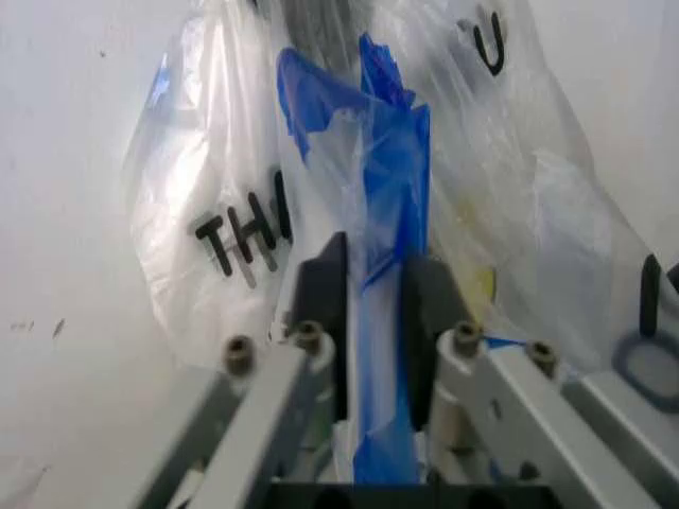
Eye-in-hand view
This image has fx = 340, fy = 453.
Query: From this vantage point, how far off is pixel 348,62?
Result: Somewhere near 20.9 cm.
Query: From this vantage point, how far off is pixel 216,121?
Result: Somewhere near 20.4 cm.
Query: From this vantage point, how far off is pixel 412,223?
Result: Somewhere near 12.5 cm.
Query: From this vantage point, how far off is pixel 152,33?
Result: Somewhere near 21.3 cm.
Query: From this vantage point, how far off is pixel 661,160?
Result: Somewhere near 41.6 cm.
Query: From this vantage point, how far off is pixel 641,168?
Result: Somewhere near 41.1 cm.
